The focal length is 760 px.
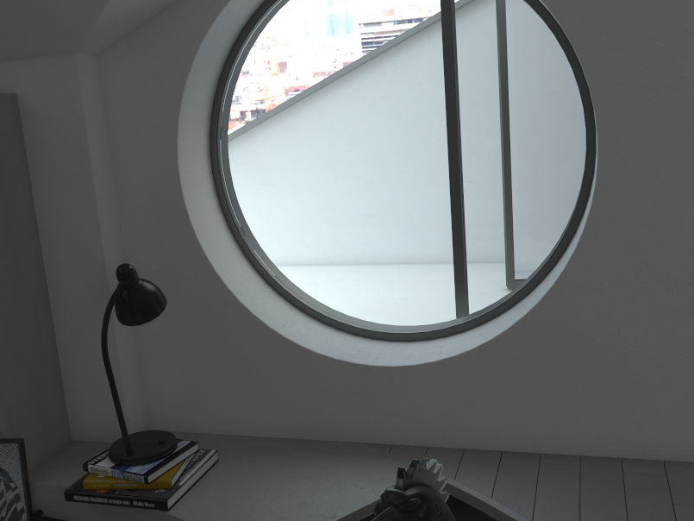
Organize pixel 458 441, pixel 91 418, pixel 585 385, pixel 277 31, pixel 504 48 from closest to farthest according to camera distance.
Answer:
pixel 585 385, pixel 458 441, pixel 91 418, pixel 277 31, pixel 504 48

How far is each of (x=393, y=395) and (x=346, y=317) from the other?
17.7 metres

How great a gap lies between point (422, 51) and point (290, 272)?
7.58 meters

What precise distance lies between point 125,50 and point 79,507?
1630mm

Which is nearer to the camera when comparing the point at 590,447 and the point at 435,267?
the point at 590,447

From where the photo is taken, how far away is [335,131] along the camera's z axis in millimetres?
23017

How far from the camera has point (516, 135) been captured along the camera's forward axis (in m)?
48.0

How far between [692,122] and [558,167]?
47.2 metres

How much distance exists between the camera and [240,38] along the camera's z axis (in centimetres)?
291

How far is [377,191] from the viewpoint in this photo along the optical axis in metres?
23.1

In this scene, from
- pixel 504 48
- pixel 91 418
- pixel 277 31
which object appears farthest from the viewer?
pixel 504 48

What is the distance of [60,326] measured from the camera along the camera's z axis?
2.96 m

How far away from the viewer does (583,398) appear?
255cm

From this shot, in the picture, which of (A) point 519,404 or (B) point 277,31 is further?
(B) point 277,31

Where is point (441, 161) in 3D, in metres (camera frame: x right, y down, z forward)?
(2.82, -2.93, 22.75)

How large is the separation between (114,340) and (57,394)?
0.34m

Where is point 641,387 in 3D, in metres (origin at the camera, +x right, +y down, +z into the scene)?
(0.96, 0.41, 2.49)

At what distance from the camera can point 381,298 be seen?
2209 cm

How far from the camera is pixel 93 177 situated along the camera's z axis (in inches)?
109

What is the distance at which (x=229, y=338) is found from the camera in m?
2.90

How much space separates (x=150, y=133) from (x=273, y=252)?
20586mm

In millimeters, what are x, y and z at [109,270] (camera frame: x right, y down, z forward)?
(-888, 37, 2861)

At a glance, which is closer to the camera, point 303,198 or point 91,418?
point 91,418
